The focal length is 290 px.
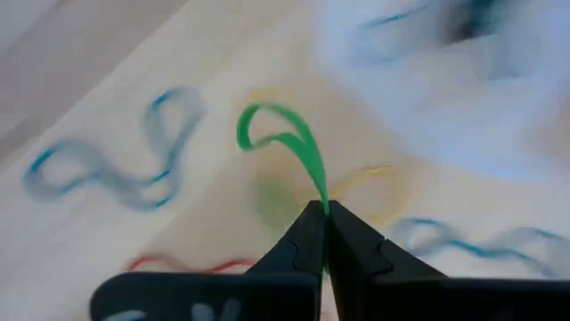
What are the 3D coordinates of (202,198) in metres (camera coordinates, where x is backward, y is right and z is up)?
(-0.195, -0.058, -0.023)

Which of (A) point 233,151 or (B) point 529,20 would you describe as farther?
(B) point 529,20

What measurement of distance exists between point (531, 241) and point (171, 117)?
0.956ft

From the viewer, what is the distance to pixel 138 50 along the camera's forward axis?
0.185 m

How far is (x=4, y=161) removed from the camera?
0.178 m

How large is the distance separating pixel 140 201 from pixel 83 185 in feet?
0.120

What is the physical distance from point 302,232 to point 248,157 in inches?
4.96

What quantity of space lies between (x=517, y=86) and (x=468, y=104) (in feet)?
0.146

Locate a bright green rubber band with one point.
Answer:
(285,140)

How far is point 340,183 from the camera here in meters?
0.207

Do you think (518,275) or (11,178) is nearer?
(11,178)

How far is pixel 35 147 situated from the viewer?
0.180m

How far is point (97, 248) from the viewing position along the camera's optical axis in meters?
0.187

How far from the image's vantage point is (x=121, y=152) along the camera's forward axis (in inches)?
7.35

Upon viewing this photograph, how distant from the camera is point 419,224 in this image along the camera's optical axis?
0.216m

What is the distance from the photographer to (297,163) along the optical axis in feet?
0.664

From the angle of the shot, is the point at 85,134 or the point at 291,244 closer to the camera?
the point at 291,244

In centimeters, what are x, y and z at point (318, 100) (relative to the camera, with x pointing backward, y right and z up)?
(-20.2, 2.1, 4.4)
